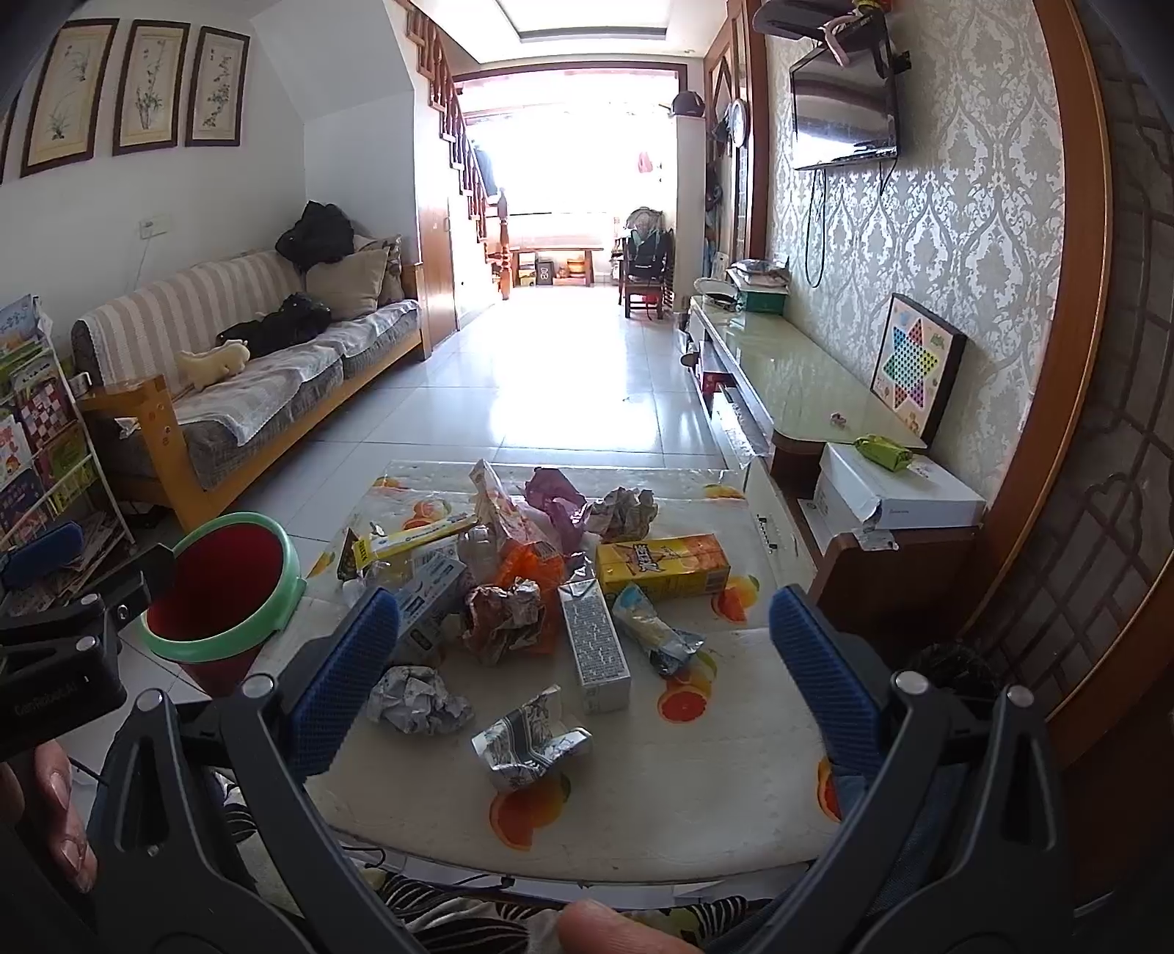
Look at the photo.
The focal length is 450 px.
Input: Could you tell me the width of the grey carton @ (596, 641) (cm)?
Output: Around 3.8 cm across.
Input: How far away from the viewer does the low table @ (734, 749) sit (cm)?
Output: Depth: 28.8 cm.
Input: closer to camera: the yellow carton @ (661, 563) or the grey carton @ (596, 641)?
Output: The grey carton is nearer.
